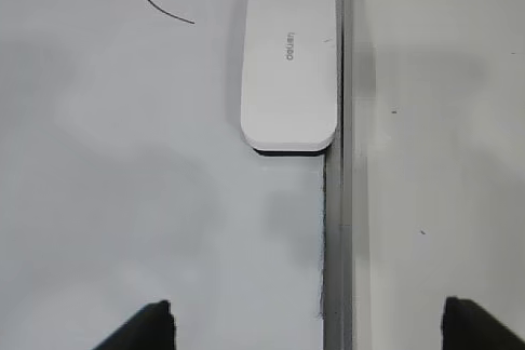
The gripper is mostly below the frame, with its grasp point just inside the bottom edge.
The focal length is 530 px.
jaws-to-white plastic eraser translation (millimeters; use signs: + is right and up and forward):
[-5, 28, 281]
